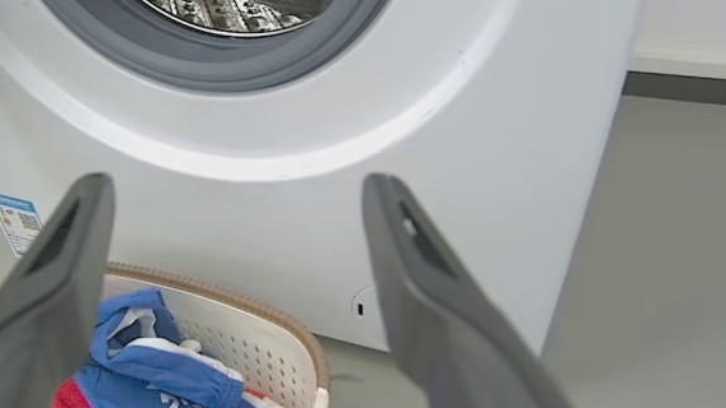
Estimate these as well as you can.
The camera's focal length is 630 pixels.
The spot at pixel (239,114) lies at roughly 51.8 cm from the camera.
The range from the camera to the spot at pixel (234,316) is 56.4 cm.
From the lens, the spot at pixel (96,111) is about 55.2 cm away.
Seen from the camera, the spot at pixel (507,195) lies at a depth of 49.2 cm.
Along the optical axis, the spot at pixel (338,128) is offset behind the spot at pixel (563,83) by 8.1 cm.
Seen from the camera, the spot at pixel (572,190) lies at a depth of 47.9 cm.
